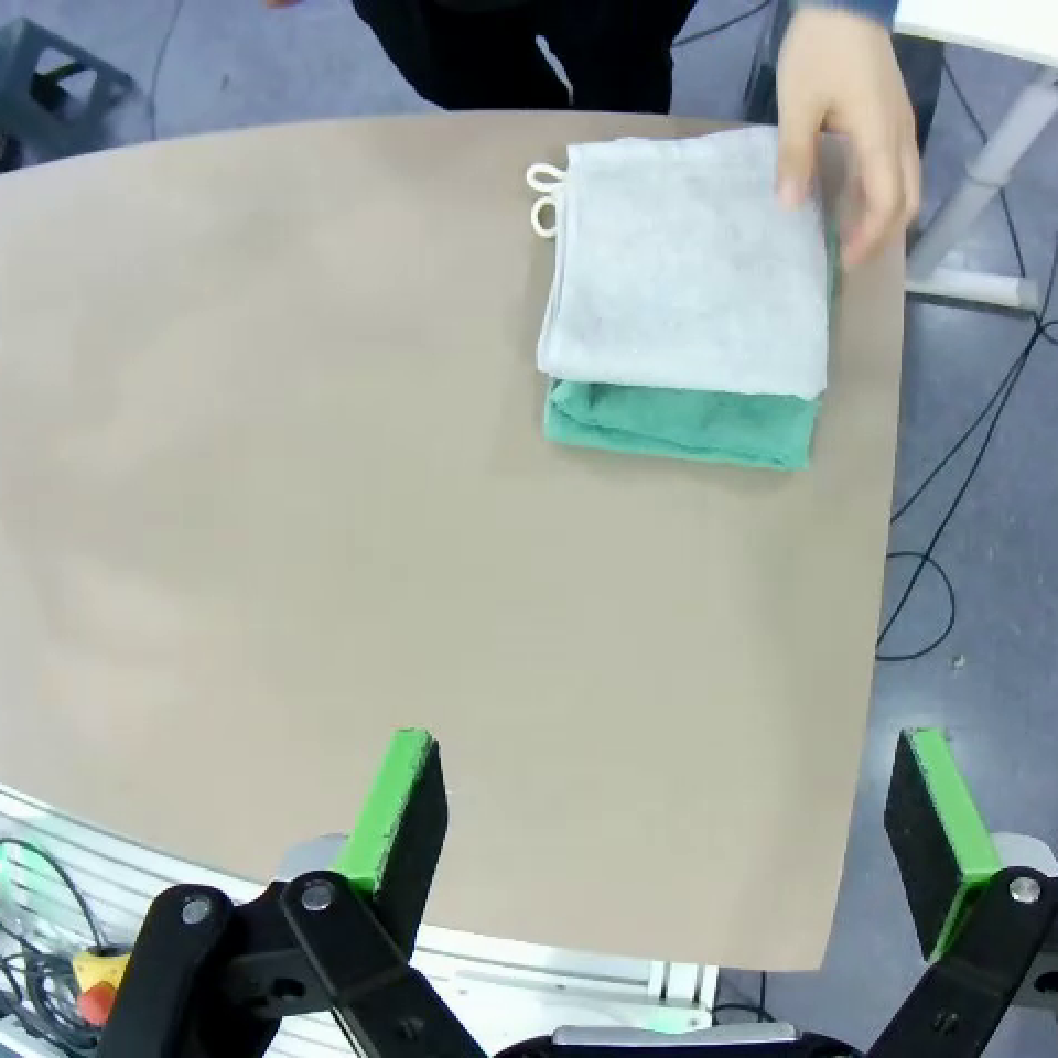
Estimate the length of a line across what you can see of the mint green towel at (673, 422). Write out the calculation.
True span ≈ 17.0 cm
Edge pixels: (545, 411), (810, 435)
Span in pixels = √((810 - 545)² + (435 - 411)²) = 266 px
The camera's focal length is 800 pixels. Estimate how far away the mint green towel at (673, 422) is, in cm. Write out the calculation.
Distance from the camera = focal length · true span / span in pixels = 800 · 17.0 / 266 = 51.1 cm
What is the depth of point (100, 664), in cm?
54.5
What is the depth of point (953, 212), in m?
1.061
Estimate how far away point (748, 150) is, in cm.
48.6
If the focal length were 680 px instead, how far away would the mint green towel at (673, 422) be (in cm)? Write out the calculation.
Distance from the camera = focal length · true span / span in pixels = 680 · 17.0 / 266 = 43.5 cm
